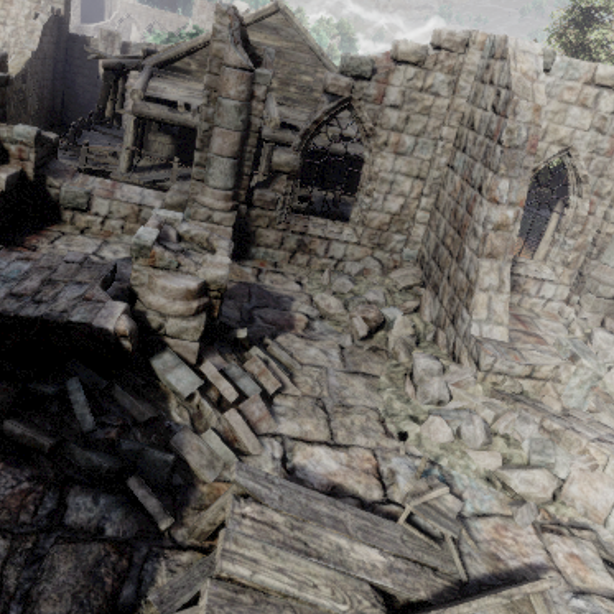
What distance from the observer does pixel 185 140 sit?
19.0m

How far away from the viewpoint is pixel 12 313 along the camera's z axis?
658 cm

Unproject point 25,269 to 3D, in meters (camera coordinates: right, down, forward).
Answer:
(-3.91, -0.55, 7.24)

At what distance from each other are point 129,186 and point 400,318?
7.22 meters

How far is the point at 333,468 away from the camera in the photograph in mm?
7190

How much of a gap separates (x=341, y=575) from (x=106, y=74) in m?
22.8

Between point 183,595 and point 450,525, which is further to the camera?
point 450,525

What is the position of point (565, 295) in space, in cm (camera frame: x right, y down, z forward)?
(679, -37, 1396)

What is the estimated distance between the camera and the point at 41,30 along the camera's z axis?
27.9 m

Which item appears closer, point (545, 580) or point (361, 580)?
point (361, 580)

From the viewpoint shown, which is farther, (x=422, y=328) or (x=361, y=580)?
(x=422, y=328)

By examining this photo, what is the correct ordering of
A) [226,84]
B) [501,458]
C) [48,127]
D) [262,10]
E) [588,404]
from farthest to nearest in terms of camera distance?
[48,127], [262,10], [226,84], [588,404], [501,458]

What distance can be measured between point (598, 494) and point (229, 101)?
9.38 meters

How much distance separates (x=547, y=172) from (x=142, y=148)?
62.5 feet

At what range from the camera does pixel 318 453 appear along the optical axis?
7.37 meters

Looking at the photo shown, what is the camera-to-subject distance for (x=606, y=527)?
727cm

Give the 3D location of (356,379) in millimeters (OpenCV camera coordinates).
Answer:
(845, 1202, 9220)

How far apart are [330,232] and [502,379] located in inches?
222

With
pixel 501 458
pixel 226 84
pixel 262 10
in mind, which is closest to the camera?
pixel 501 458

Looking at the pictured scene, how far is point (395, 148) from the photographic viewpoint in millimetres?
11913

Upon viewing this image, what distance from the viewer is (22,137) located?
434 inches

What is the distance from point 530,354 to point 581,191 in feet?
19.1

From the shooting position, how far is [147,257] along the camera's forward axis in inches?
285
